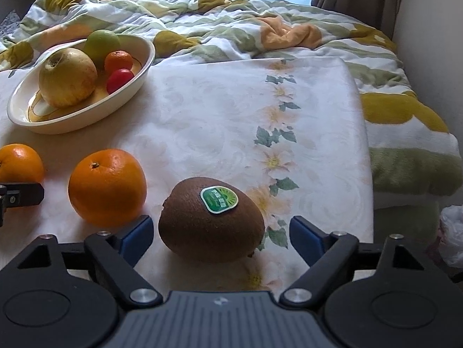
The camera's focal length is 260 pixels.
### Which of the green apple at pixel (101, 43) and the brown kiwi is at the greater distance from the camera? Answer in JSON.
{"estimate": "green apple"}

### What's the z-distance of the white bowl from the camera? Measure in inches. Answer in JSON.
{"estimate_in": 11.5}

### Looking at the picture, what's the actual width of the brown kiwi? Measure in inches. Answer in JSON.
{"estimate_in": 2.3}

